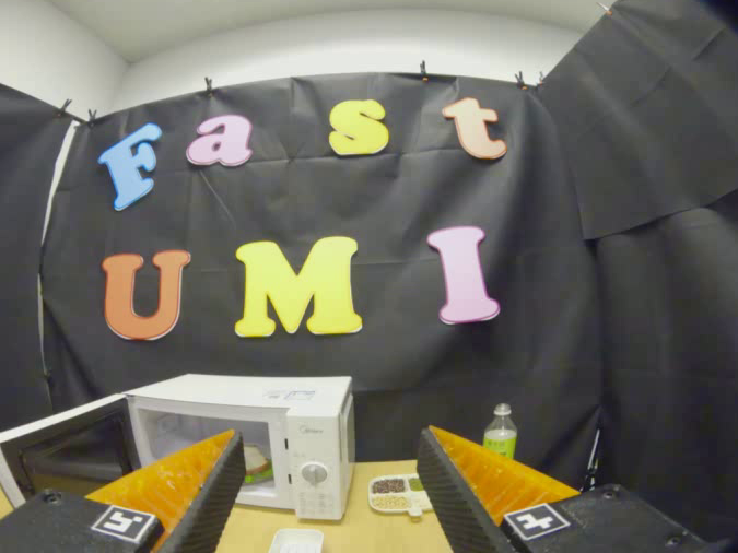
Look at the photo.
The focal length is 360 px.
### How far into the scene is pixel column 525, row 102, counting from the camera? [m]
Roughly 1.044 m.

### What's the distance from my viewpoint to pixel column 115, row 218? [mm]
Roughly 879 mm.

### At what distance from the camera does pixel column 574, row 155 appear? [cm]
Roughly 93.5 cm.

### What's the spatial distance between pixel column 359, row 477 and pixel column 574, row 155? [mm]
Roughly 1216 mm.

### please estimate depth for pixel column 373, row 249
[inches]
Roughly 38.8 in.

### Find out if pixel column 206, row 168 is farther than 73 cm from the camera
Yes.

